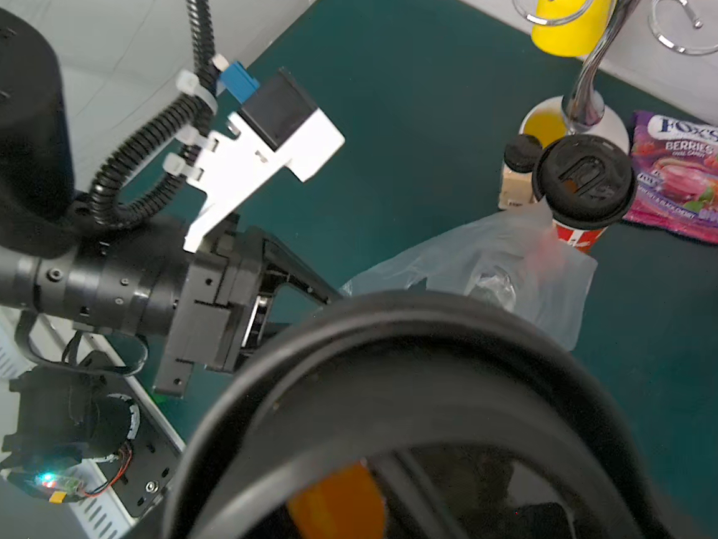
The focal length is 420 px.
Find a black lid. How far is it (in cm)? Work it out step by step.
Position in the image: (586, 181)
Edges: (541, 156), (629, 206)
Apparent size = √((629 − 541)² + (206 − 156)²) = 101 px
True size ≈ 8.5 cm
Distance from the camera = focal length × true size / apparent size = 420 × 8.5 / 101 = 35.3 cm
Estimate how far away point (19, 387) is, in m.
0.381
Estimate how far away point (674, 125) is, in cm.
55.5
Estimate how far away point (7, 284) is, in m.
0.185
